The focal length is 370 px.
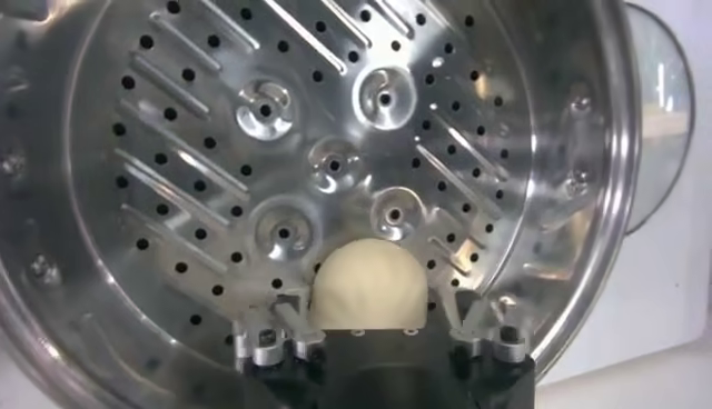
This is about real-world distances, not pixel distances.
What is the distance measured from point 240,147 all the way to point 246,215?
40mm

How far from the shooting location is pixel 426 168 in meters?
0.243

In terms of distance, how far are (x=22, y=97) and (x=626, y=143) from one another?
287mm

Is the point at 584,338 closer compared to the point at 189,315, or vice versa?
the point at 189,315

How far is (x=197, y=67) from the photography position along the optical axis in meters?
0.199

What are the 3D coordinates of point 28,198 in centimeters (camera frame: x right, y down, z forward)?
(-14.8, -0.6, 16.3)

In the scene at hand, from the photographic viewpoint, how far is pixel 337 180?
0.754 ft

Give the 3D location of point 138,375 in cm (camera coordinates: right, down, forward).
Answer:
(-11.4, 8.5, 18.7)

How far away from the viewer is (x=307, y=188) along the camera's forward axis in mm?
226

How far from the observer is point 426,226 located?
0.250 metres

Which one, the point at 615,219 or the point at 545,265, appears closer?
the point at 615,219

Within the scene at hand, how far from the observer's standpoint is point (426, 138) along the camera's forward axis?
23.9 centimetres

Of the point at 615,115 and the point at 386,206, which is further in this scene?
the point at 386,206

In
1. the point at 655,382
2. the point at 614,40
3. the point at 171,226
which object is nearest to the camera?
the point at 614,40

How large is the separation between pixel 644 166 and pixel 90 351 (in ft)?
1.923

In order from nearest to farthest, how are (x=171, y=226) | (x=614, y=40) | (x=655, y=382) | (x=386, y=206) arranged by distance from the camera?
(x=614, y=40), (x=171, y=226), (x=386, y=206), (x=655, y=382)

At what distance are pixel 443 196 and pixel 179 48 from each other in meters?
0.180

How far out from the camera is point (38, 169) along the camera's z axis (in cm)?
17.0

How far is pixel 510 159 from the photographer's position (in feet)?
0.835

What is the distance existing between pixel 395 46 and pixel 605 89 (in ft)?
0.391

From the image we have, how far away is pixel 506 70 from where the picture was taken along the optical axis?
0.792 ft

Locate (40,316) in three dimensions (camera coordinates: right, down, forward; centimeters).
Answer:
(-13.0, 4.3, 14.8)

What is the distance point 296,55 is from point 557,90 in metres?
0.159
